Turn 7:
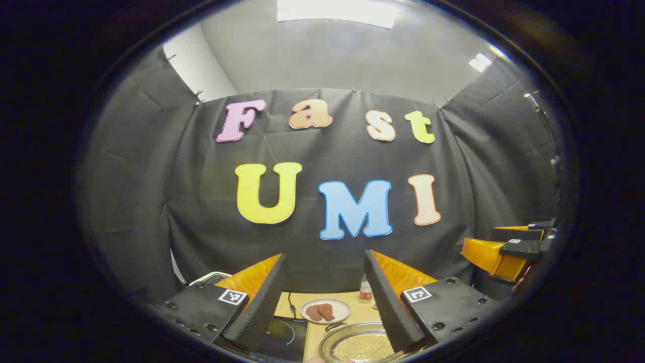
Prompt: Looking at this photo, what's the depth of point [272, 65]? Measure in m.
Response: 1.39 metres.

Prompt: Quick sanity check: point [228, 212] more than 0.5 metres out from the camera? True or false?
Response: True.

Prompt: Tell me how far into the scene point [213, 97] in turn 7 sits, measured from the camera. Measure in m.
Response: 1.22 metres.

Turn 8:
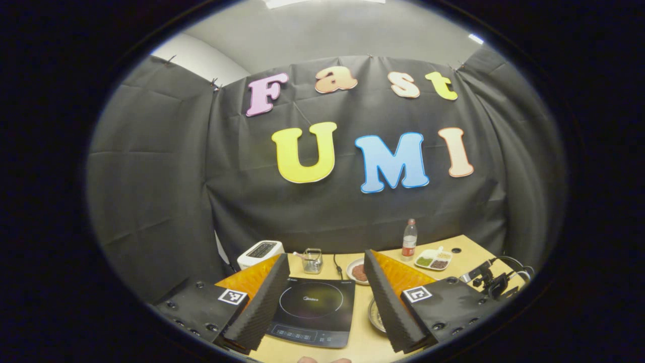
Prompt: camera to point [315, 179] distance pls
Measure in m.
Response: 0.80 metres.

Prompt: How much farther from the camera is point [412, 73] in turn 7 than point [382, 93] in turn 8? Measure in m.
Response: 0.61 metres.

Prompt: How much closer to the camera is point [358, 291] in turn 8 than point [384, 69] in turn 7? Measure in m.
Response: 0.92 metres.

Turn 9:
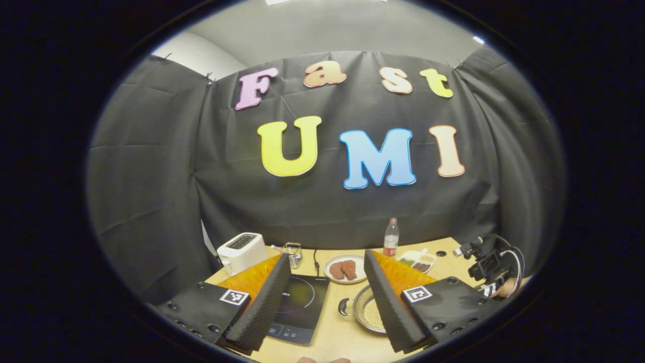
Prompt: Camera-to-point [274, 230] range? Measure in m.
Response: 0.84 metres.

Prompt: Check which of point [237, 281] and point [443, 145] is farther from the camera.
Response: Point [443, 145].

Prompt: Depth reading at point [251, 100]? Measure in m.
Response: 0.82 metres.

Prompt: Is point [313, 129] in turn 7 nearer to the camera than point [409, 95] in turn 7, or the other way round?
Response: Point [313, 129] in turn 7.

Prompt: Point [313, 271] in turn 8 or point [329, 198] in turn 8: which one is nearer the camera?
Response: Point [313, 271] in turn 8.

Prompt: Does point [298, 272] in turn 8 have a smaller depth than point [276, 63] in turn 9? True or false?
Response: True.

